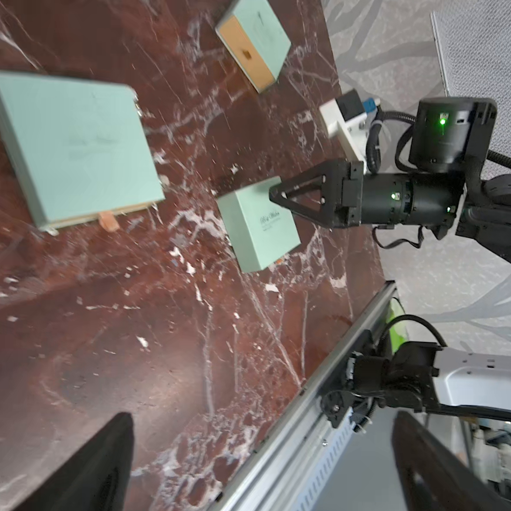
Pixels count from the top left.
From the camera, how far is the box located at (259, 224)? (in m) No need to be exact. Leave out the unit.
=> 0.36
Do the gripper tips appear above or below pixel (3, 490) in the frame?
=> above
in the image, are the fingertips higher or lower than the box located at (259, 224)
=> lower
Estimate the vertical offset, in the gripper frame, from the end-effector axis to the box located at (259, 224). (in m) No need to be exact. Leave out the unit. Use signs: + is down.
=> 0.04
